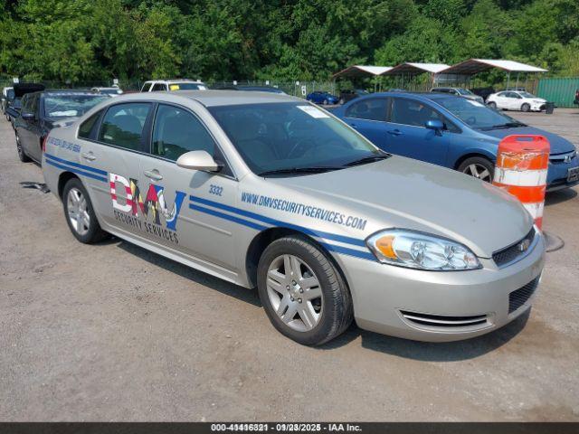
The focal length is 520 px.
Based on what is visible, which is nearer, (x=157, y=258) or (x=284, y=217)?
(x=284, y=217)

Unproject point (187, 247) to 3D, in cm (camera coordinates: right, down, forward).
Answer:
(-82, 24, 418)

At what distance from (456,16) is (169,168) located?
3261 inches

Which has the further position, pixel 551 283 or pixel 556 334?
pixel 551 283

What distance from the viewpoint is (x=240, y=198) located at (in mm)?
3688

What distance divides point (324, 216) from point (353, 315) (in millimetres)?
665

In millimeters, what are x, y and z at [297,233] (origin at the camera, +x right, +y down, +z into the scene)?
(51, 110, 3443)

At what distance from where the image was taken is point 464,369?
3.27m

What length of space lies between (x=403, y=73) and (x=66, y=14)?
28558 millimetres

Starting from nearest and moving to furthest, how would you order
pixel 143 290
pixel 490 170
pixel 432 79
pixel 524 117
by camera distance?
1. pixel 143 290
2. pixel 490 170
3. pixel 524 117
4. pixel 432 79

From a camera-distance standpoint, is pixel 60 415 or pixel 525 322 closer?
pixel 60 415

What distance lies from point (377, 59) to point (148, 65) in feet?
106

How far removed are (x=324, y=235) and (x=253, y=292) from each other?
140 centimetres

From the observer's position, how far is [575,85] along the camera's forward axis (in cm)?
3784

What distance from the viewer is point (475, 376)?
319 cm

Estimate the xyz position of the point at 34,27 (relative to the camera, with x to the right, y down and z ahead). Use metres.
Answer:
(-17.81, -13.25, 36.53)

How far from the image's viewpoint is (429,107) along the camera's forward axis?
307 inches

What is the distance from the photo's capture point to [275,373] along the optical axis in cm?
324

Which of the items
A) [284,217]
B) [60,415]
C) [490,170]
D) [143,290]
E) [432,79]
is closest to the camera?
[60,415]

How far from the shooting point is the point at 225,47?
5119 cm

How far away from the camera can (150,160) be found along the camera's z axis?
4398mm

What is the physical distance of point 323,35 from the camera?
197 ft

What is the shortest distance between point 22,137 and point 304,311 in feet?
30.0
